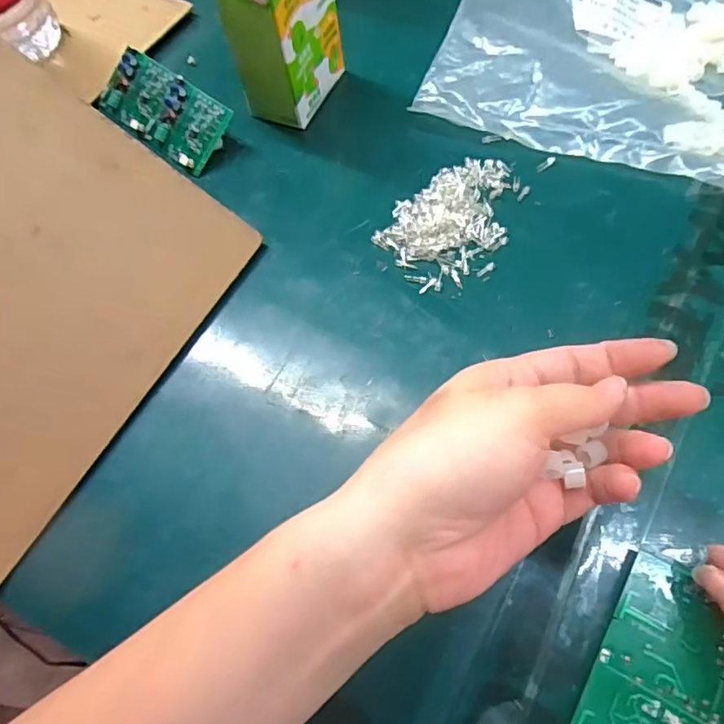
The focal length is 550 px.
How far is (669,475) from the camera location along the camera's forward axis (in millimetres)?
257

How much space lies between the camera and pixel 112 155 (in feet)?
1.028

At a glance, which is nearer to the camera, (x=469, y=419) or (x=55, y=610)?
(x=469, y=419)

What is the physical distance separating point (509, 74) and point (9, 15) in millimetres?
332

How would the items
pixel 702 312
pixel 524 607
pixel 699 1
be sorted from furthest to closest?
1. pixel 699 1
2. pixel 702 312
3. pixel 524 607

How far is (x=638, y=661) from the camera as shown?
21.4 centimetres

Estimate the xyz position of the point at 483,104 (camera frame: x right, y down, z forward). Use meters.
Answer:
(0.078, -0.164, 0.357)

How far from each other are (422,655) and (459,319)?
6.70 inches

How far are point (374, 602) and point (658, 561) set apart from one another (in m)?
0.145

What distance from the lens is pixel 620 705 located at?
0.208 metres

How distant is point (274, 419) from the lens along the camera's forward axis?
28.6 cm

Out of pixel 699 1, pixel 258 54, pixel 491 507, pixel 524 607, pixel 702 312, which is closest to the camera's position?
pixel 491 507

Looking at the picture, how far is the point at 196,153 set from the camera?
371mm

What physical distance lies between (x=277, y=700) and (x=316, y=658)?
22mm

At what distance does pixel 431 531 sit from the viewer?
0.534 ft

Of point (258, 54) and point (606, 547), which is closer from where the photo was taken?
point (606, 547)

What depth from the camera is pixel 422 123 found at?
0.366 m

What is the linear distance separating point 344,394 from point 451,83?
0.732 feet

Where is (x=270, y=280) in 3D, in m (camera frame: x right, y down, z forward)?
(-0.053, -0.046, 0.325)

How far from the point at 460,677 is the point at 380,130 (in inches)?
12.62

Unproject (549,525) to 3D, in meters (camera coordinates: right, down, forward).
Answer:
(0.071, 0.062, 0.201)

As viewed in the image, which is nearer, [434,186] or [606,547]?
[606,547]

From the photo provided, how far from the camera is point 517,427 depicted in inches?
6.54
